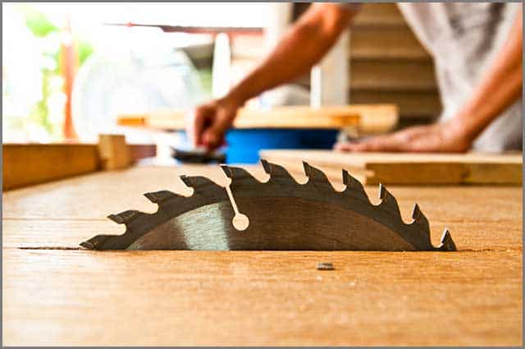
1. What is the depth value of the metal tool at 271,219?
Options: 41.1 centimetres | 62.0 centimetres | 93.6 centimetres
41.1 centimetres
